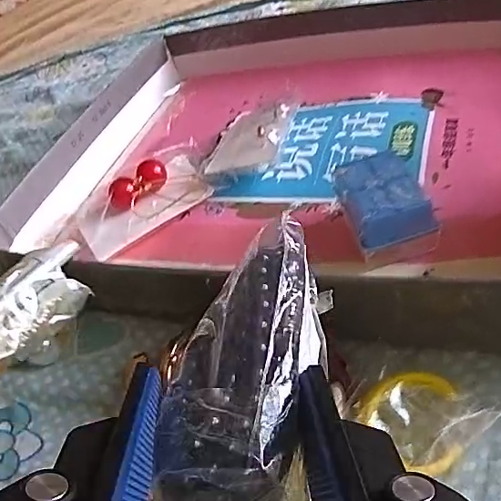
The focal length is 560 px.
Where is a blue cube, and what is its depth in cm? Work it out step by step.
Position in the image: (382, 198)
Endpoints: (345, 214), (421, 188)
Apparent size = √((421 - 345)² + (214 - 188)²) = 80 px
Real size ≈ 3.1 cm
Distance = focal length × real size / apparent size = 560 × 3.1 / 80 = 21.7 cm
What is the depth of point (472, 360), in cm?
18.3
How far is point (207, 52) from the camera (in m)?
0.397
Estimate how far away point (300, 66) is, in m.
0.367
